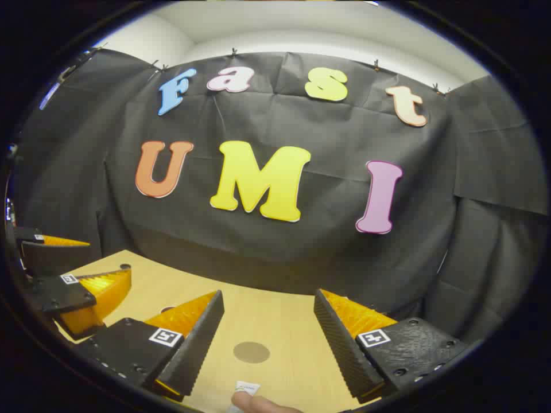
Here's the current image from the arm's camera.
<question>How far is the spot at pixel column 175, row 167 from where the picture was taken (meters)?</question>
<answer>0.69 m.</answer>
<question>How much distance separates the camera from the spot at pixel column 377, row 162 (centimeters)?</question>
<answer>63 cm.</answer>
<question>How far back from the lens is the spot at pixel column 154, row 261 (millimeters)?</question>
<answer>670 mm.</answer>
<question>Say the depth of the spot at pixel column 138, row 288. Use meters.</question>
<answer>0.43 m.</answer>
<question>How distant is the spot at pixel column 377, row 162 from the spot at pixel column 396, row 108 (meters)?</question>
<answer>0.43 m.</answer>
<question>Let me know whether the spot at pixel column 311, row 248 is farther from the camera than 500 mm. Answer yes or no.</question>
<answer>Yes.</answer>
